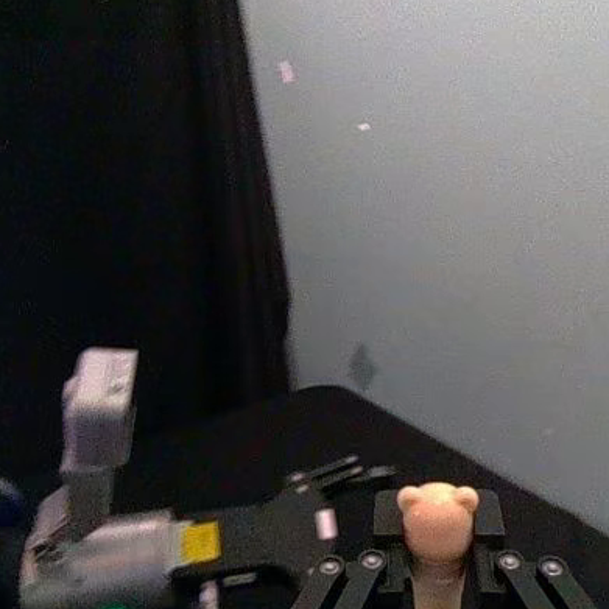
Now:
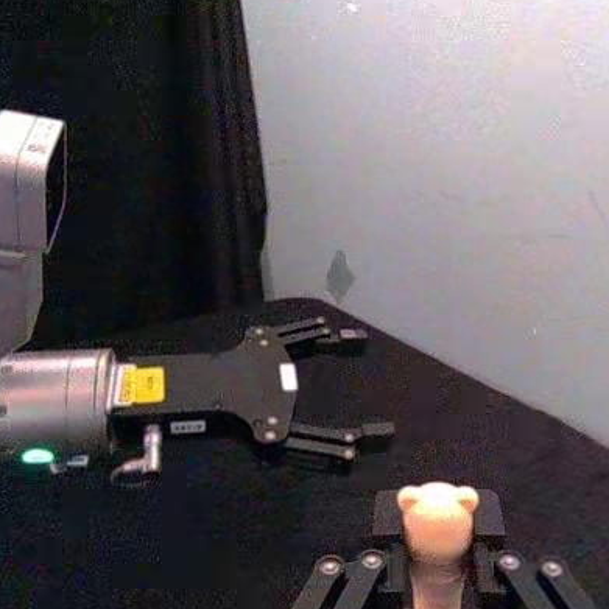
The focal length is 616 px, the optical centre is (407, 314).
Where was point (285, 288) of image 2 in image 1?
[310, 374]
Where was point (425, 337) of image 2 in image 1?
[447, 430]
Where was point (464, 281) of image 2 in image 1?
[482, 381]
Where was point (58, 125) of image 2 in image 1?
[130, 358]
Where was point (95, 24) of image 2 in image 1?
[128, 145]
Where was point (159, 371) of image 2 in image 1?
[214, 526]
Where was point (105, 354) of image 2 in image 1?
[165, 516]
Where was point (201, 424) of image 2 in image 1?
[252, 575]
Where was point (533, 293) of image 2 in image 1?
[547, 398]
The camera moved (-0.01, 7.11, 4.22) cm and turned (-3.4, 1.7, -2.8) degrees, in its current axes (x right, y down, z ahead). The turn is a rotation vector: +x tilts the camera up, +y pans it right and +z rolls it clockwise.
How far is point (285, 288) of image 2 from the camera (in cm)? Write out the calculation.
In image 1: (310, 374)
Lens distortion: small
Corrected for the turn = (310, 374) rotated by (3.4, -1.7, 2.8) degrees = (290, 332)
Disparity in y = 332 - 288 = 44 px
Pixels from centre = 332 - 314 = 18 px
Depth = (focal length × move down - pixels from centre × move ahead) / disparity = (616 × 7.11 - 18 × 4.22) / 44 = (4379.76 - 75.96) / 44 = 4303.8 / 44 = 97.8 cm
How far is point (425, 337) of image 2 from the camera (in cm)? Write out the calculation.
In image 1: (447, 430)
Lens distortion: small
Corrected for the turn = (447, 430) rotated by (3.4, -1.7, 2.8) degrees = (424, 394)
Disparity in y = 394 - 337 = 57 px
Pixels from centre = 394 - 314 = 80 px
Depth = (focal length × move down - pixels from centre × move ahead) / disparity = (616 × 7.11 - 80 × 4.22) / 57 = (4379.76 - 337.6) / 57 = 4042.16 / 57 = 70.9 cm
